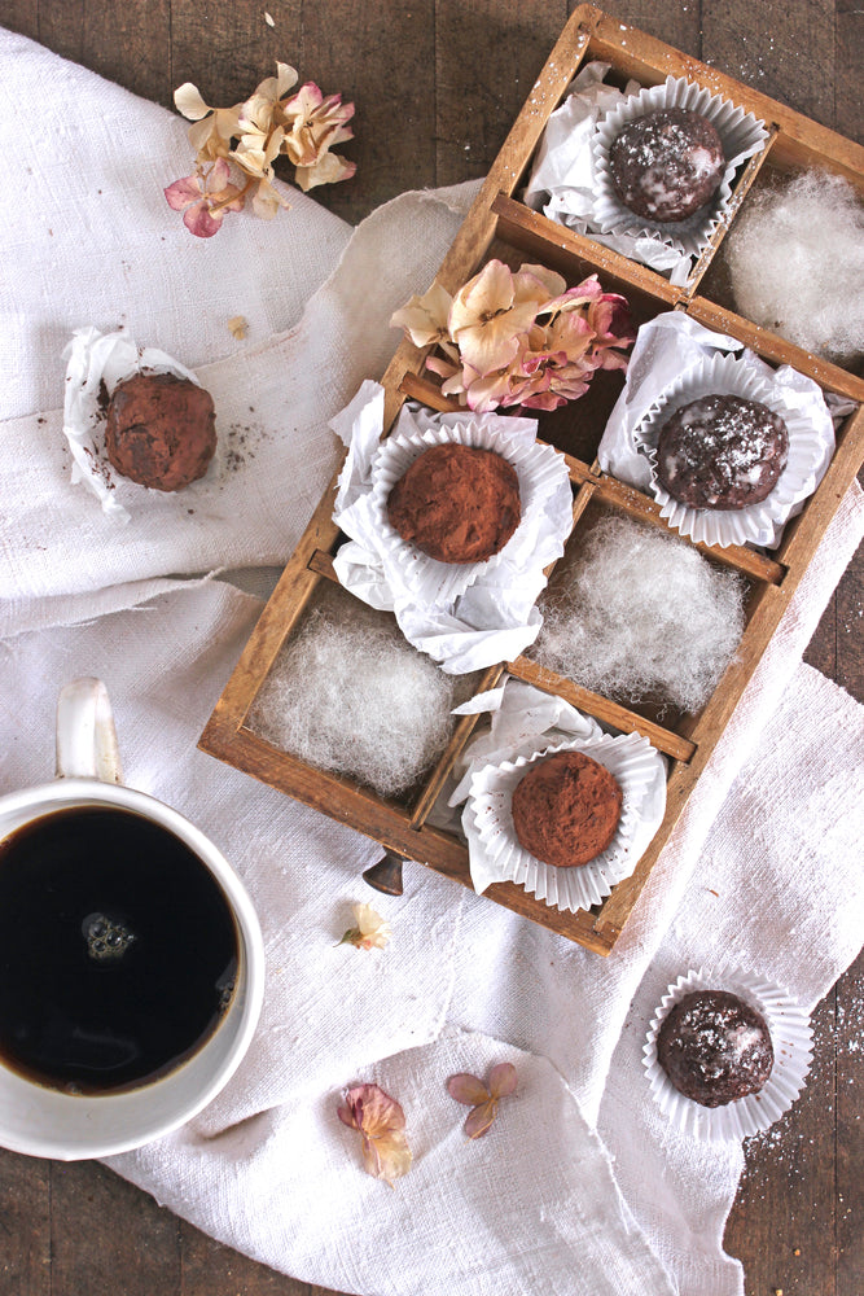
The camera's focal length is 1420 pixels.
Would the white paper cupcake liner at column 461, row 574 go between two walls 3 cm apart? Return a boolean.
false
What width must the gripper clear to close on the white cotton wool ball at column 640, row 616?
approx. 4.7 cm
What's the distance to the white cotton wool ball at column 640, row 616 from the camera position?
approx. 33.7 cm
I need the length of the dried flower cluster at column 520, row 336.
approx. 5.5 cm
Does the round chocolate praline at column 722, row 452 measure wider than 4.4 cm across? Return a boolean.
false
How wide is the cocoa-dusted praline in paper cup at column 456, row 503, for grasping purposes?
approx. 2.9 cm
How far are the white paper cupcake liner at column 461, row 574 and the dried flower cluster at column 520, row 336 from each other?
approx. 5.5 cm
